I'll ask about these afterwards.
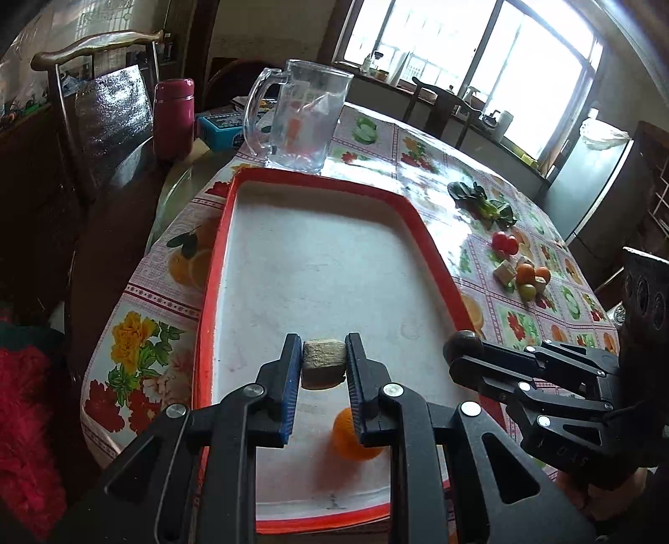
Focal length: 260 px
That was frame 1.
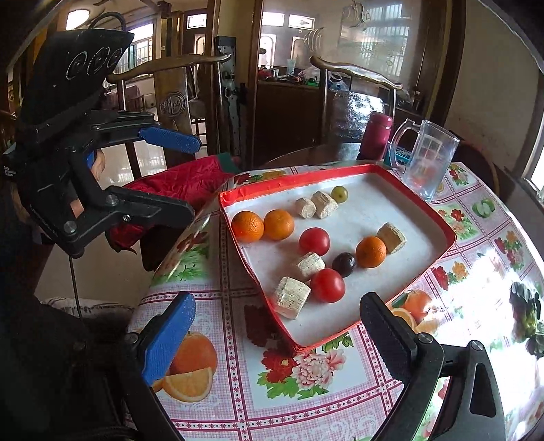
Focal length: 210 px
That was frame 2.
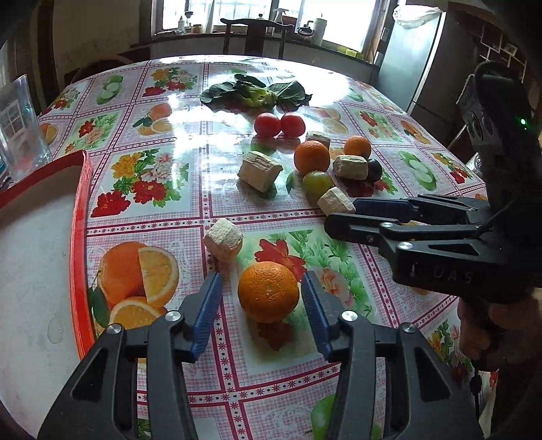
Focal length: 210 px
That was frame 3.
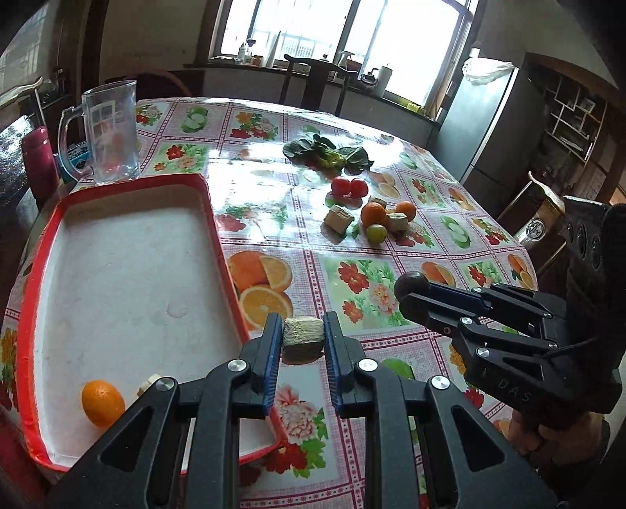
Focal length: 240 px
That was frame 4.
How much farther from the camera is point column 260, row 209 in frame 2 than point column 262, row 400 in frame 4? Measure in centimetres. 21.6 cm
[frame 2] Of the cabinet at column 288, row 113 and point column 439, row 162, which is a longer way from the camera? The cabinet at column 288, row 113
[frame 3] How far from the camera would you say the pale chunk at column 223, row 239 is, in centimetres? About 12.2 cm
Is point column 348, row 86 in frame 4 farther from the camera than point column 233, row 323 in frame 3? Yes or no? Yes
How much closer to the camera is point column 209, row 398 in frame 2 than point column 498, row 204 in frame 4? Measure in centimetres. 115.4 cm
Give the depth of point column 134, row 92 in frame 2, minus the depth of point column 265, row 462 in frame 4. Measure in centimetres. 264.6 cm
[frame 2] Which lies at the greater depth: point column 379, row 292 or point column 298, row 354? Point column 379, row 292
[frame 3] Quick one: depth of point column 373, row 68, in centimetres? About 117.8 cm
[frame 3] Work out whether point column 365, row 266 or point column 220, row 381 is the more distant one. Point column 365, row 266
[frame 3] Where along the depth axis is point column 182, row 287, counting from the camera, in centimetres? About 12.3 cm
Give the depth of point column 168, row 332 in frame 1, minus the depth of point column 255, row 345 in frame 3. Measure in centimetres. 4.7 cm
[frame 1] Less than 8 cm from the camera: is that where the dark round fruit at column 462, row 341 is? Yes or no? No
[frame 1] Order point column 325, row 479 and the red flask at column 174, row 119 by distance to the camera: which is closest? Point column 325, row 479
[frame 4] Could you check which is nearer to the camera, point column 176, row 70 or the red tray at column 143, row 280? The red tray at column 143, row 280
